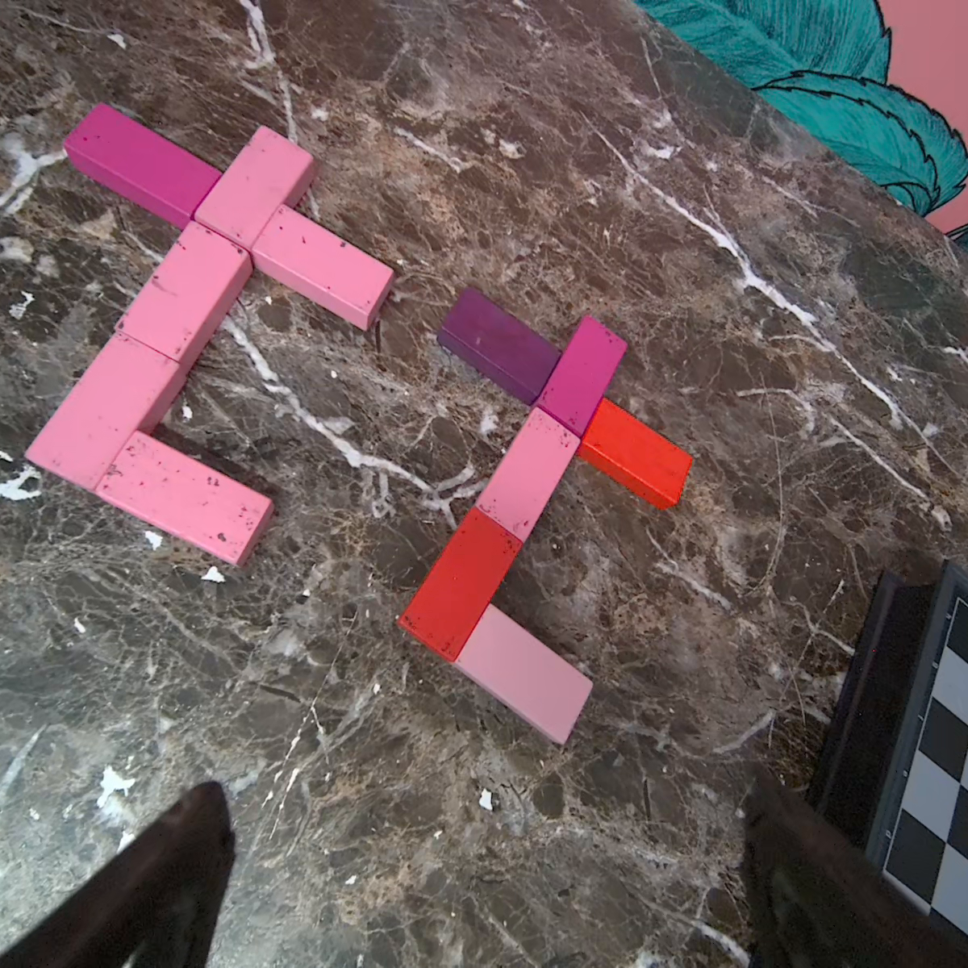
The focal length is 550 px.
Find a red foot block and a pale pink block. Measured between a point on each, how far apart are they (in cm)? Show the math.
Red foot block: pixel (466, 576), depth: about 24.9 cm
Pale pink block: pixel (515, 667), depth: about 24.5 cm
Gap in the image plane: about 4.3 cm
Depth gap = 24.9 - 24.5 = 0.4 cm
Total distance = sqrt(gap in the image plane^2 + depth gap^2) = sqrt(4.3^2 + 0.4^2) = 4.3 cm
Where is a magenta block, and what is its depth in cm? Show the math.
Location: (116, 149)
Edges: (121, 194), (157, 133)
Apparent size = sqrt((157 - 121)^2 + (194 - 133)^2) = 71 px
Physical size: about 3.2 cm
Depth = focal length * physical size / apparent size = 550 * 3.2 / 71 = 24.8 cm
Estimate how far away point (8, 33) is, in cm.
26.2
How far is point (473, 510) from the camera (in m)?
0.257
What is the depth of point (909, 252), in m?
0.406
